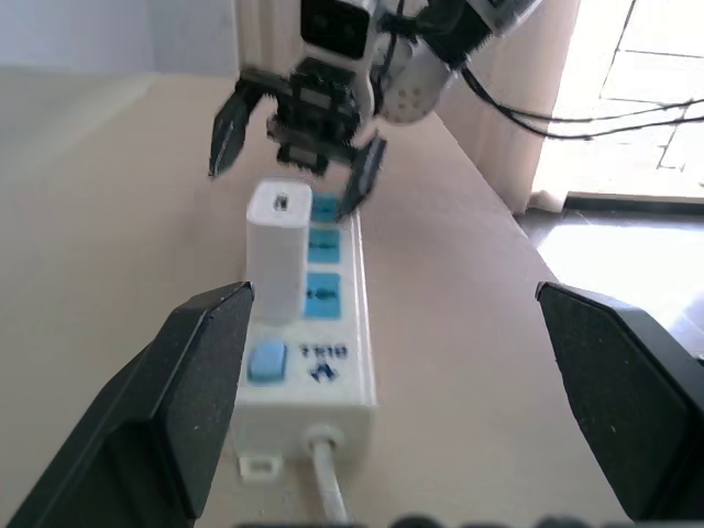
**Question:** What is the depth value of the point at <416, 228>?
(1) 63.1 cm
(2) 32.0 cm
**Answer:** 2

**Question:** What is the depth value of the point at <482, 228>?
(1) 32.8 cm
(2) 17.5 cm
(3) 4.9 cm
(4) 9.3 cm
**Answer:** 1

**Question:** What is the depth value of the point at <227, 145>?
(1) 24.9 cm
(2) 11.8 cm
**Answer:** 1

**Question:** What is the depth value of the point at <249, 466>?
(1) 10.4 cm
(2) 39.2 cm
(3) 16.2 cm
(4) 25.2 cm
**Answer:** 3

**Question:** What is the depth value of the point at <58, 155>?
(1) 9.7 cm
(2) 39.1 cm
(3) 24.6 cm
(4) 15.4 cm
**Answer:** 2

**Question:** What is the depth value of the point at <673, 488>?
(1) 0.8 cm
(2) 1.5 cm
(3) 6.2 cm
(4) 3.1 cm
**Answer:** 3

